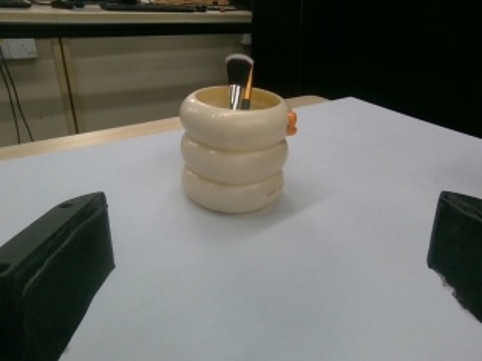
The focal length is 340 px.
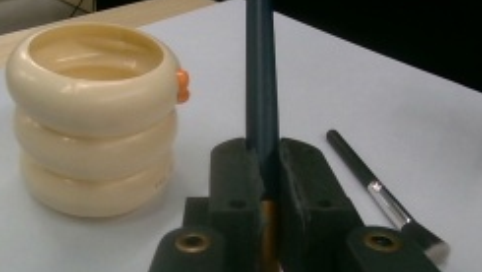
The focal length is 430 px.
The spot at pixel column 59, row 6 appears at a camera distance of 199.4cm.
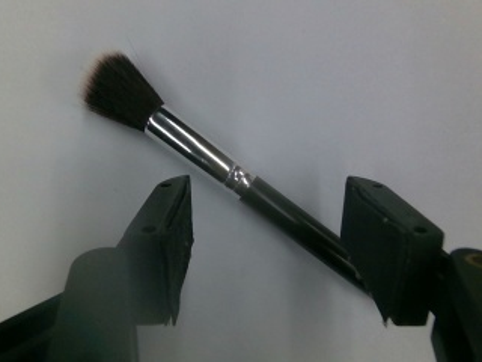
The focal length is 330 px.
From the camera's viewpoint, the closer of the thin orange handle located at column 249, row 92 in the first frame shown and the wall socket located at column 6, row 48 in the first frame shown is the thin orange handle.
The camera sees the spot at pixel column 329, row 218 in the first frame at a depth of 32.1cm.
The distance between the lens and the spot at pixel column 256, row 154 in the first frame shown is 28.5cm.
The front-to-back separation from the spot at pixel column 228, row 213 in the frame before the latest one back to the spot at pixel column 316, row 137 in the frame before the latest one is 33.4cm.
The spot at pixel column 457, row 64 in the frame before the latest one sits 101.1cm from the camera.
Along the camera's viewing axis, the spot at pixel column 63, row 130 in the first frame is 142.2cm out.
